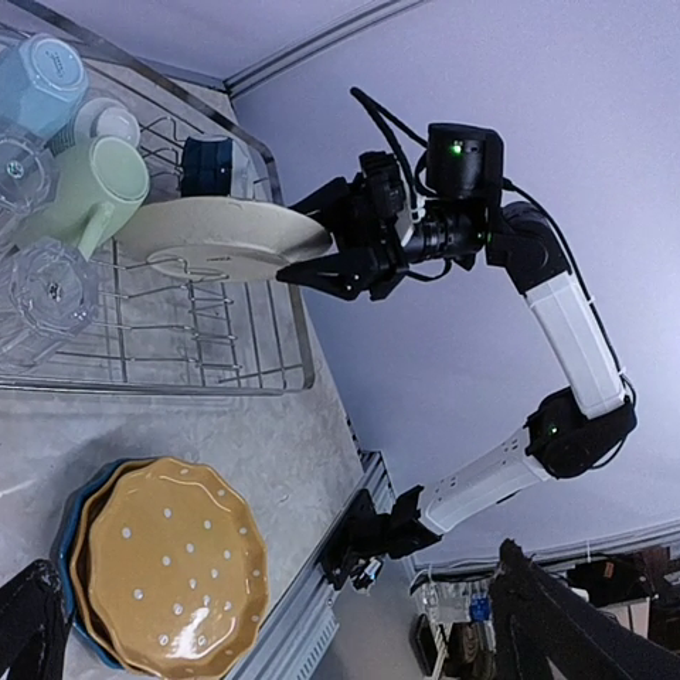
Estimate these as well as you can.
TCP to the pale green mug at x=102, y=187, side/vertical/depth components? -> Left by 11.3 centimeters; up by 4.1 centimeters; forward by 27.0 centimeters.
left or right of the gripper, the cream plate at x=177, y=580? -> Left.
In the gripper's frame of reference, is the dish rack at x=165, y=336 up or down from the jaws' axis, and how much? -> Down by 13.8 centimeters.
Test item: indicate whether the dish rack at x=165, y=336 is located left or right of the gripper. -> Left.
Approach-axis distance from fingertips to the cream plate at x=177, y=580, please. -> 19.4 centimeters.
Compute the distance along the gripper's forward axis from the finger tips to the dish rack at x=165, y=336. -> 40.8 centimeters.
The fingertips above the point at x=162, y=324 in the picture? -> No.
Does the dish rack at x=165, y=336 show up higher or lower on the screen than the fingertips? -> Higher.
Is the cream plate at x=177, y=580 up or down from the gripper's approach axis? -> Down.
